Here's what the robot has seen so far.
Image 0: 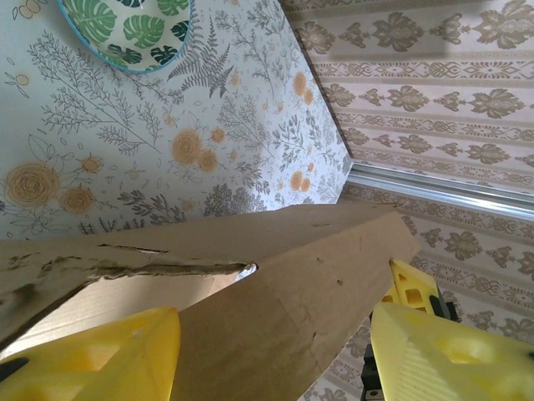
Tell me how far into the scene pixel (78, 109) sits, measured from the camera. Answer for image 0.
30.2 centimetres

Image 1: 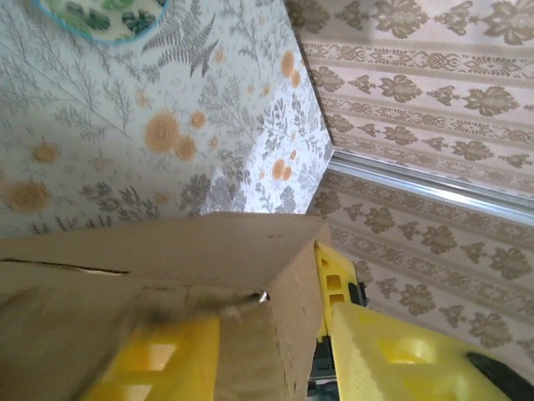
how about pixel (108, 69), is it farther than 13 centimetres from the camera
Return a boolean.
True

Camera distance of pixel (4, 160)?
24.3 centimetres

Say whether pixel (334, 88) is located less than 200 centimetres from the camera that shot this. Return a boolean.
True

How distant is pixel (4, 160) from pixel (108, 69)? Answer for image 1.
11.3 centimetres

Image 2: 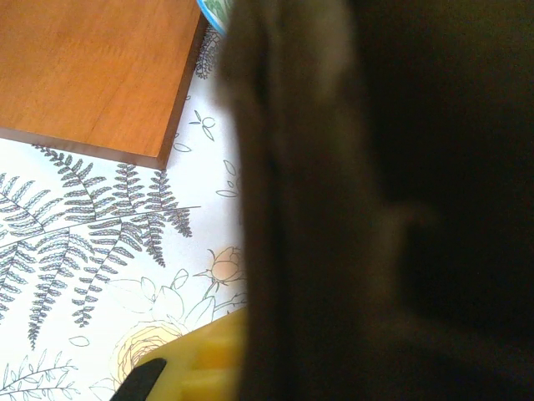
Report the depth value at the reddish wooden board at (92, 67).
16.6 centimetres

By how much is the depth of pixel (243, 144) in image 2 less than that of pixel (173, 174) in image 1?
21.2 centimetres

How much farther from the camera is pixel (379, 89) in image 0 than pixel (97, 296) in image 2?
43.0 centimetres

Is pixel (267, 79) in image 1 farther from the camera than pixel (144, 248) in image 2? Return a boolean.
True

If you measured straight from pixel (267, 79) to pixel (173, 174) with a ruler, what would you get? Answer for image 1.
21.5 centimetres

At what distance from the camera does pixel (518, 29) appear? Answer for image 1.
37.5 centimetres

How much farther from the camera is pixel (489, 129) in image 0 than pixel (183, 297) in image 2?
39.8 centimetres

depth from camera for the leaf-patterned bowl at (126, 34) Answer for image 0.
30.8 centimetres

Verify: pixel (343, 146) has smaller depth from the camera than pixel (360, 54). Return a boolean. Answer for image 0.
False

